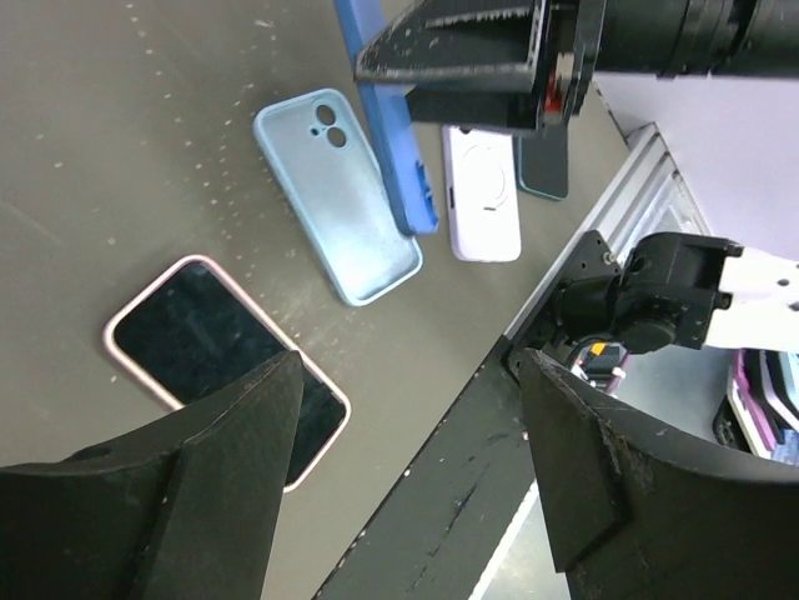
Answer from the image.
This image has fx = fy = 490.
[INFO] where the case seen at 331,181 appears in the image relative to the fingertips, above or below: above
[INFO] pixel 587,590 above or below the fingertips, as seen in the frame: below
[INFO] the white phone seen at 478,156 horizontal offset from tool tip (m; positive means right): +0.061
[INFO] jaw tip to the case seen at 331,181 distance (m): 0.239
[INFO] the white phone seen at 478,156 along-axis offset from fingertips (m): 0.295
